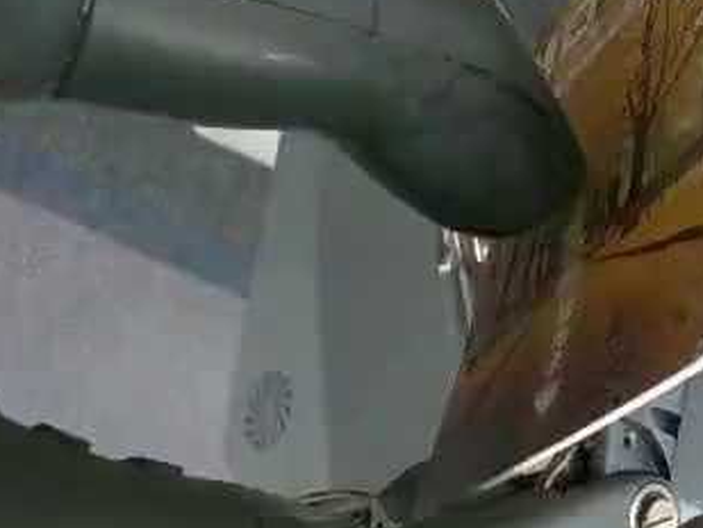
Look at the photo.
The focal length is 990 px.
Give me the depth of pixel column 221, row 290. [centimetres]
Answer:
173.8 centimetres, roughly.
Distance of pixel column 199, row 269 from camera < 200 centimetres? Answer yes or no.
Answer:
Yes.
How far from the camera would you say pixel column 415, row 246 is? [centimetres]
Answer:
Pixel column 415, row 246 sits about 115.0 centimetres away.
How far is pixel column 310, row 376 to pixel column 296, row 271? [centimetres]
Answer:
approx 12.1 centimetres
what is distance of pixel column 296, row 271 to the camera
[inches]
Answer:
It's about 43.8 inches away.
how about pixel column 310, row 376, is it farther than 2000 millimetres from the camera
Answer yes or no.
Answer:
No.
